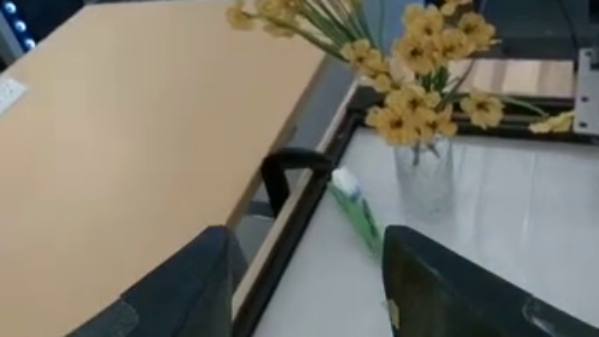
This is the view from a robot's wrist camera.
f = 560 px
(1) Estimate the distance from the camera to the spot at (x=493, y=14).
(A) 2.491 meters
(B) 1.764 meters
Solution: A
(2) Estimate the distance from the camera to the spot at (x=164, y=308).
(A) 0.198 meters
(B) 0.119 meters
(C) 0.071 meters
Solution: C
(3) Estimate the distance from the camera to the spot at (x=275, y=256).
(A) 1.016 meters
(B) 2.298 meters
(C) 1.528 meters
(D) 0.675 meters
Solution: D
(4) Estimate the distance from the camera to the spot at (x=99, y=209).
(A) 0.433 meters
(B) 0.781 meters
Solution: B
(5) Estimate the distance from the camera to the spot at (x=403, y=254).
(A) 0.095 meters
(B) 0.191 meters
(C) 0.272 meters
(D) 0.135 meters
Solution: A
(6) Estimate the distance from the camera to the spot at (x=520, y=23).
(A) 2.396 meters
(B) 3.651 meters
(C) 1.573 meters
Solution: A
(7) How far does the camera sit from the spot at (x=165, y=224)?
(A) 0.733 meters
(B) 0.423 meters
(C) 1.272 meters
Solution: A
